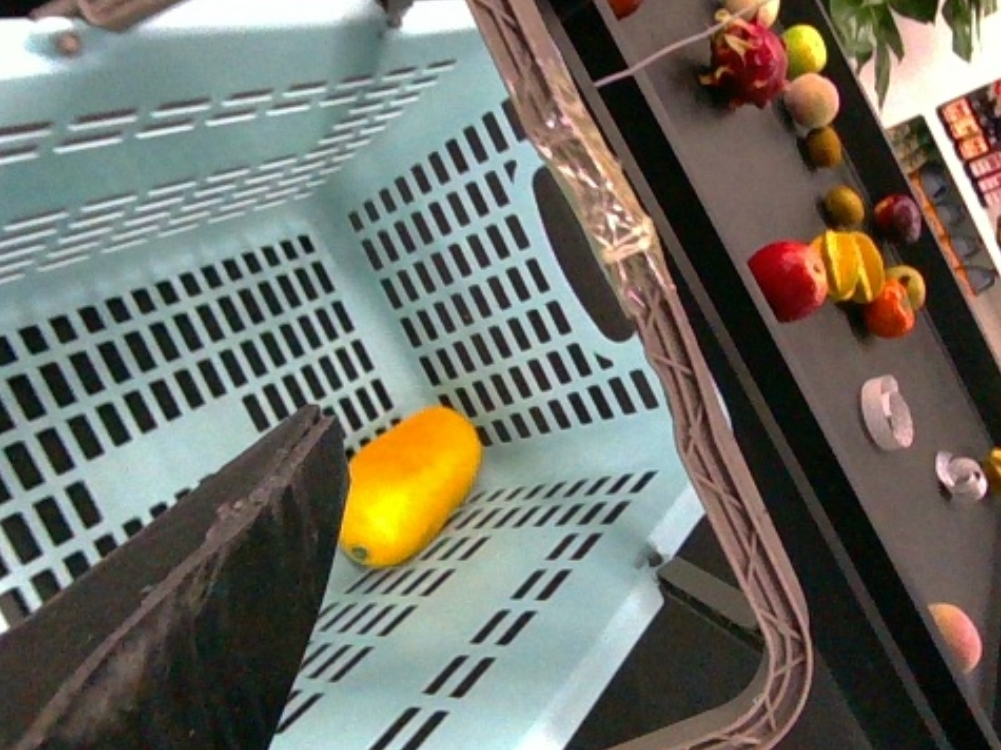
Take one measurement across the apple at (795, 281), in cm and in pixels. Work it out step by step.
True span: about 9.1 cm
Edges: (776, 242), (811, 312)
Span in pixels = sqrt((811 - 776)^2 + (312 - 242)^2) = 78 px
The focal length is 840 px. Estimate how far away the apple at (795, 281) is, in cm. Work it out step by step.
Depth = focal length * true span / span in pixels = 840 * 9.1 / 78 = 98.0 cm
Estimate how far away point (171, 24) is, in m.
0.260
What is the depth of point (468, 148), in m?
0.492
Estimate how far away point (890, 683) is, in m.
0.828
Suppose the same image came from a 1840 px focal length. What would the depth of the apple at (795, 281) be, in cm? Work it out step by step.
Depth = focal length * true span / span in pixels = 1840 * 9.1 / 78 = 214.7 cm
